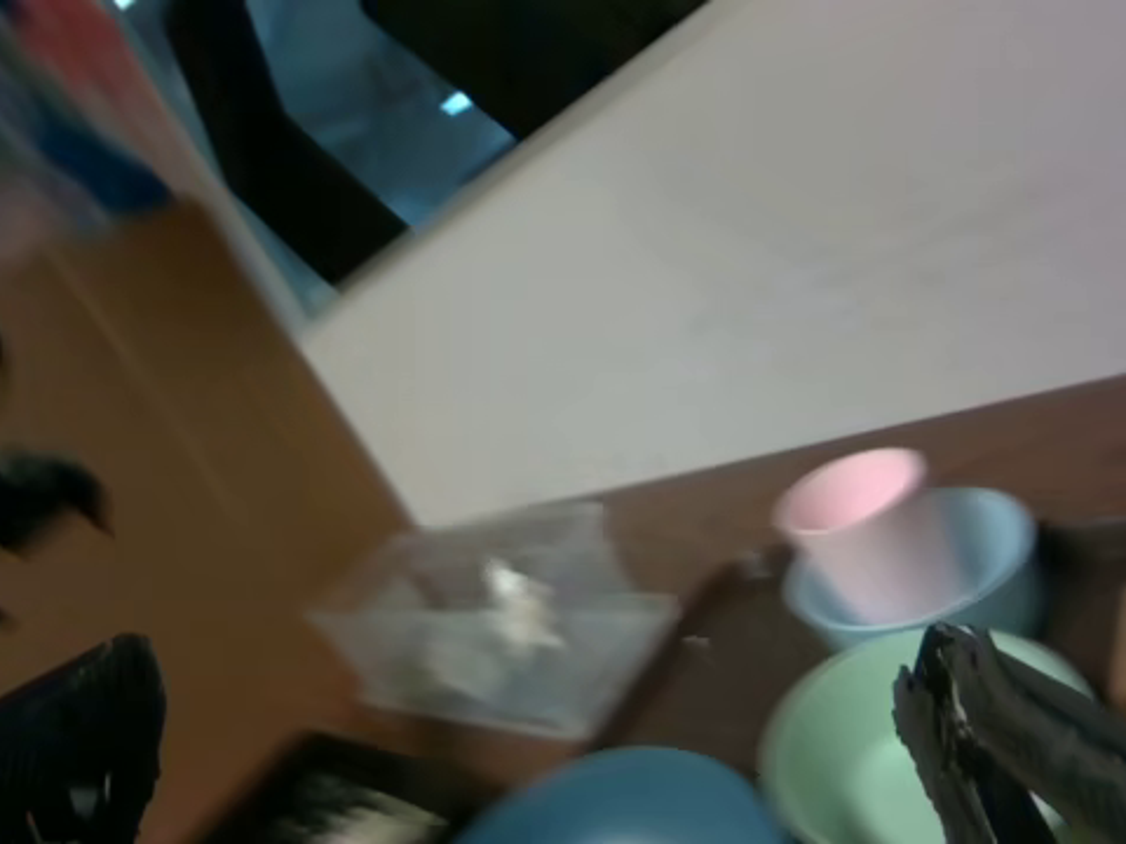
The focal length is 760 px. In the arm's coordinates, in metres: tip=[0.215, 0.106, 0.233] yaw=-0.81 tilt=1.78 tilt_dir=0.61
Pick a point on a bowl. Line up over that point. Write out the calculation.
Bowl: pixel (988, 523)
Where the gripper would land: below the picture
Error right in the picture ≈ 0.158 m
Error up in the picture ≈ 0.293 m
Picture right, in the arm's axes = (cos(yaw), sin(yaw)) = (cos(-0.81), sin(-0.81)) = (0.689, -0.724)
Picture up, in the arm's axes = (-sin(yaw), cos(yaw)) = (0.724, 0.689)
Move = error right * picture right + error up * picture up = 0.158 * (0.689, -0.724) + 0.293 * (0.724, 0.689) = (0.321, 0.087) m
New position = tip + move = (0.215, 0.106) + (0.321, 0.087) = (0.536, 0.193) m
Distance to move = sqrt(0.321^2 + 0.087^2) = 0.333 m
Lined up to begin with (within 0.02 m)? 0.333 >= 0.02, so no
